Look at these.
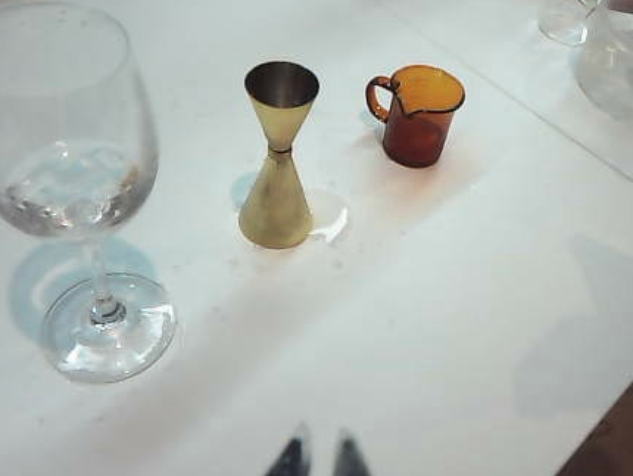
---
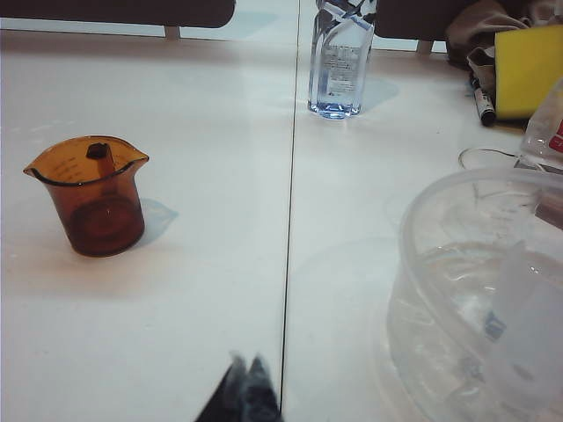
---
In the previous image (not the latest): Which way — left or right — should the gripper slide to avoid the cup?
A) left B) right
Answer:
A
